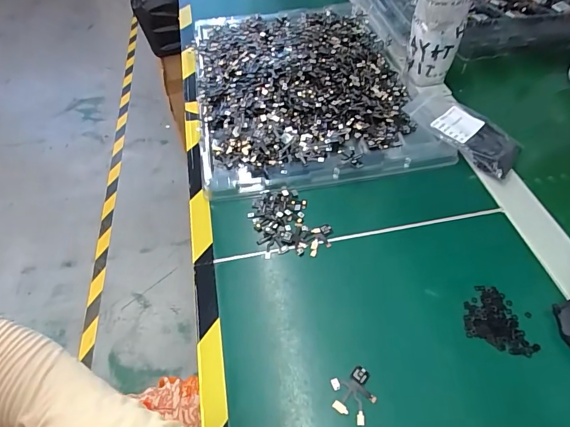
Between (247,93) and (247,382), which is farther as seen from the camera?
(247,93)

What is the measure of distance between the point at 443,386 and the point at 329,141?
257 millimetres

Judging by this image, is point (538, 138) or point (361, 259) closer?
point (361, 259)

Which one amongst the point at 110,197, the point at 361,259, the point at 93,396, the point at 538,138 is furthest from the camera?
the point at 110,197

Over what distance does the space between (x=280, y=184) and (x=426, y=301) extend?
17.5cm

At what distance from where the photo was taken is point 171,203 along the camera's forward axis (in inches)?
54.09

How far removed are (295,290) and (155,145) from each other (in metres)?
1.47

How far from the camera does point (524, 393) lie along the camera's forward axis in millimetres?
279

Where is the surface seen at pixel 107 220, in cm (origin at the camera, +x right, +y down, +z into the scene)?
(-62.0, 2.4, 133.2)

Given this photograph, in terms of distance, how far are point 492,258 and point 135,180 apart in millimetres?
1409

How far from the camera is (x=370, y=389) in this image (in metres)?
0.28

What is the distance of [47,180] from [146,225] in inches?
19.90

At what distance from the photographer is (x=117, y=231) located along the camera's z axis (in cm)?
129.9

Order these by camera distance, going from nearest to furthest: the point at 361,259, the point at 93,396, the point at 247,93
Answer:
the point at 93,396
the point at 361,259
the point at 247,93

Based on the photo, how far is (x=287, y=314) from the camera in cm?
31.9

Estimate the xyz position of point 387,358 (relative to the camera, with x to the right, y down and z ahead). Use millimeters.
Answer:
(78, 110, 296)

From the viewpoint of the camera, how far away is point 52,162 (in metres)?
1.55

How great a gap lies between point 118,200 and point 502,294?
1.34 meters

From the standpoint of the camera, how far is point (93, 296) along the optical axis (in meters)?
1.16

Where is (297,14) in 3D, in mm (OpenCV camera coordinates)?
(21, -331, 634)

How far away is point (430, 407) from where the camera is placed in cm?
27.3

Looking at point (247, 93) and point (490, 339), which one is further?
point (247, 93)

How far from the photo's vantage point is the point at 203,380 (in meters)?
0.29
